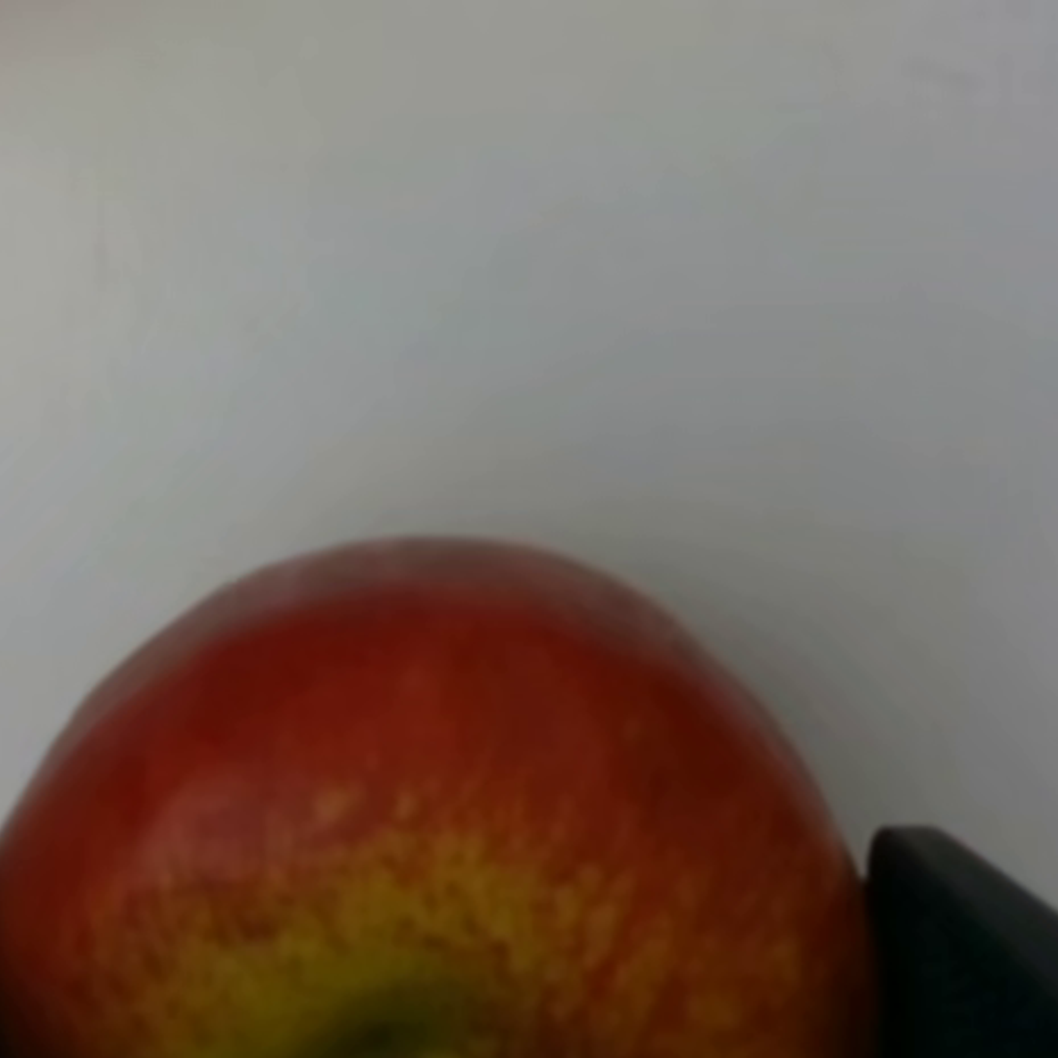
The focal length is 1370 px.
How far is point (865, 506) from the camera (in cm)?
16.1
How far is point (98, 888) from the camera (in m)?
0.100
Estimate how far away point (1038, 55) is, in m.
0.156
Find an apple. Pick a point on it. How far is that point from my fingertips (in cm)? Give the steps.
Where the fingertips would meet: at (433, 906), depth ≈ 12.0 cm
Apple: at (415, 840), depth ≈ 9.7 cm
Forward = object depth − fingertip depth = 9.7 − 12.0 = -2.3 cm
Right of the fingertips ≈ -0.2 cm
Down from the fingertips ≈ -1.0 cm
Total distance = √(forward² + right² + down²) = √((-2.3)² + (-0.2)² + (-1.0)²) = 2.5 cm
